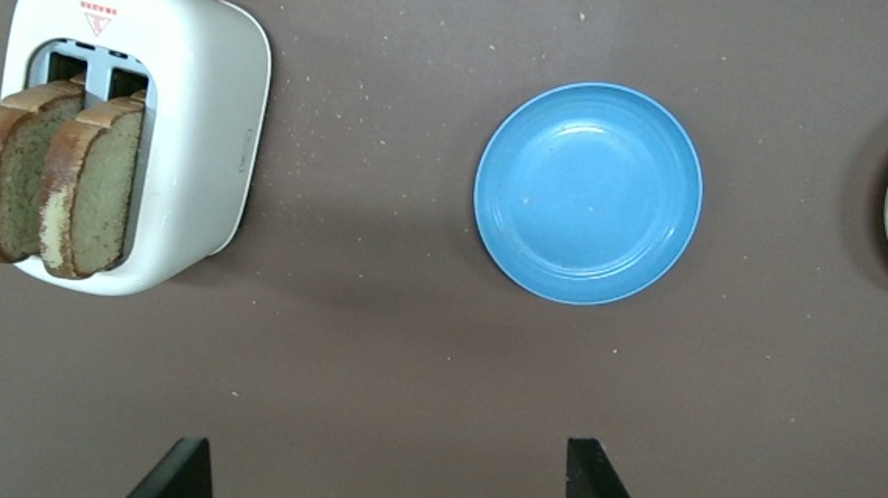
Project the fingertip-to-blue plate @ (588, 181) vector onto the approach axis: how long is it? Round it. about 15 inches
Project the fingertip-to-slice @ (10, 134) vector onto the approach axis: how long is it? Round it. about 7 inches
Tell me how to nudge the arm so it's aiming right at the slice @ (10, 134). Round it. left by 9 inches / up by 4 inches
Checking alignment with the blue plate: does the arm go left or right? right
